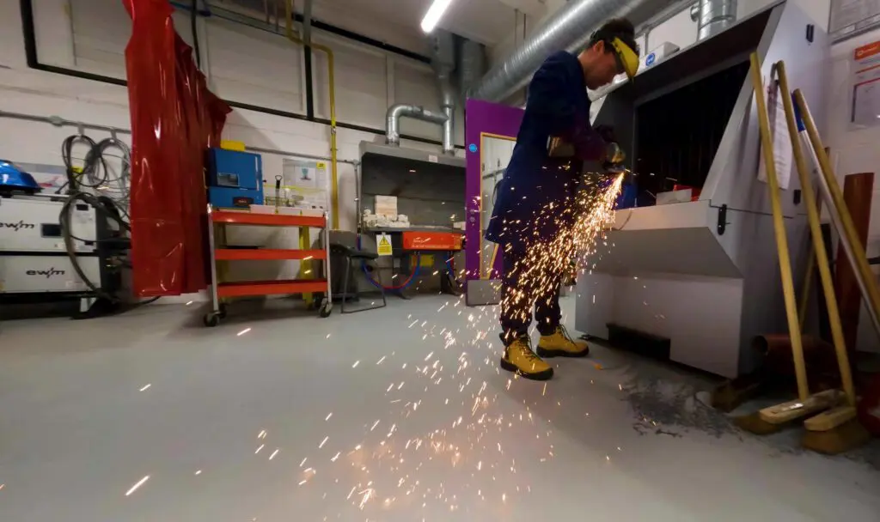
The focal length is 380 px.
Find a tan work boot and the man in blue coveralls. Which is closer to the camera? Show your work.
Tan work boot: at (561, 344), depth ≈ 196.5 cm
Man in blue coveralls: at (552, 190), depth ≈ 170.2 cm
Compare the depths: 170.2 < 196.5
Answer: man in blue coveralls
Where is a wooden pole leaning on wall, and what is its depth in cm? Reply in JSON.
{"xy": [820, 264], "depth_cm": 137.5}
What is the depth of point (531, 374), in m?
1.68
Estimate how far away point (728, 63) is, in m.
1.85
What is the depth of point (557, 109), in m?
1.58
